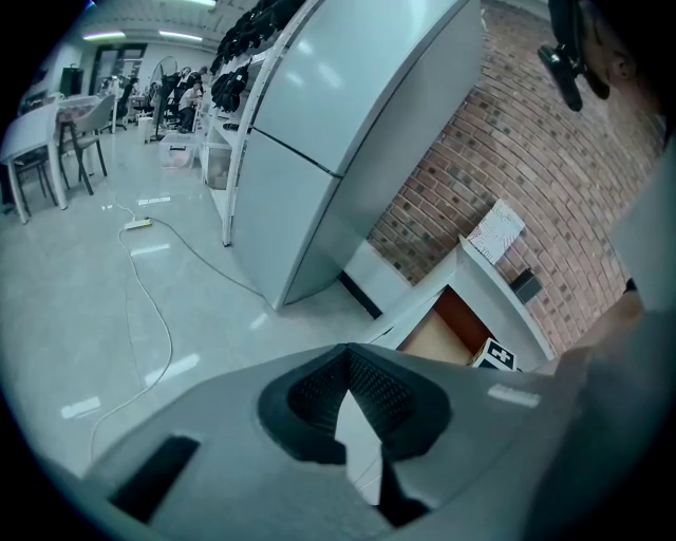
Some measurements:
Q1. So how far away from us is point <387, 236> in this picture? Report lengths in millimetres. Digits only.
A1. 948

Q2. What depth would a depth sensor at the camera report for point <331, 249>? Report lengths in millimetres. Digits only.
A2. 705

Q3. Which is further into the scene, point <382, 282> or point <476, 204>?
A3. point <382, 282>

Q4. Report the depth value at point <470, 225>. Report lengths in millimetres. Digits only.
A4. 661

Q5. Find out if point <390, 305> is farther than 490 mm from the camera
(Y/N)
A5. Y

